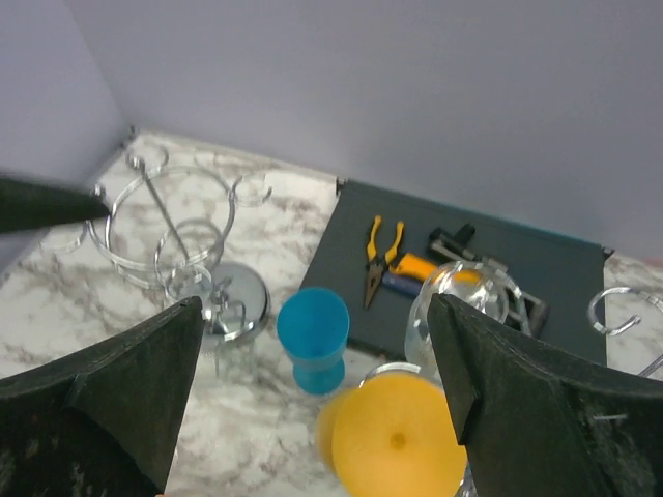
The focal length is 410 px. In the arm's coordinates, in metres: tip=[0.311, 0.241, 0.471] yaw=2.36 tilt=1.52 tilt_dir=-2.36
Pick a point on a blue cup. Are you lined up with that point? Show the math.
Blue cup: pixel (314, 318)
Where the gripper would land if it went straight down: (331, 482)
Error right in the image: about -0.019 m
Error up in the image: about 0.166 m
Image right, in the arm's axes = (cos(yaw), sin(yaw)) = (cos(2.36), sin(2.36)) = (-0.710, 0.704)
Image up, in the arm's axes = (-sin(yaw), cos(yaw)) = (-0.704, -0.710)
Move = error right * image right + error up * image up = -0.019 * (-0.710, 0.704) + 0.166 * (-0.704, -0.710) = (-0.103, -0.131) m
Goal = tip + move = (0.311, 0.241) + (-0.103, -0.131) = (0.208, 0.110) m
Distance to move = sqrt((-0.103)^2 + (-0.131)^2) = 0.167 m
Lined up (within 0.02 m)? 0.167 >= 0.02, so no
